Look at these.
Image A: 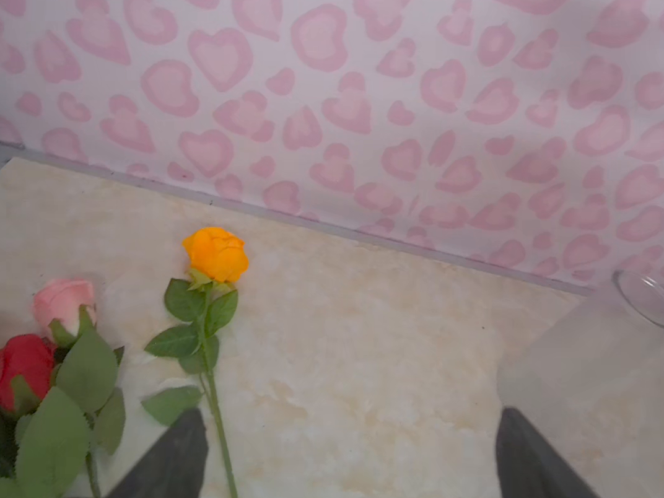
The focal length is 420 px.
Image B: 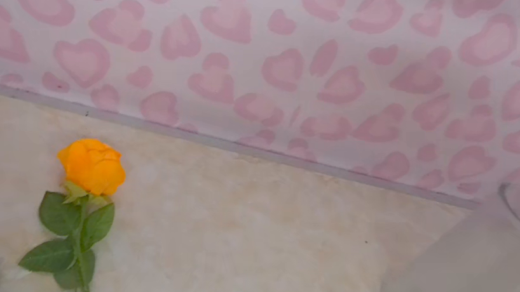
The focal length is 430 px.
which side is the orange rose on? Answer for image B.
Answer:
left
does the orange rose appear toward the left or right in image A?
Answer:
left
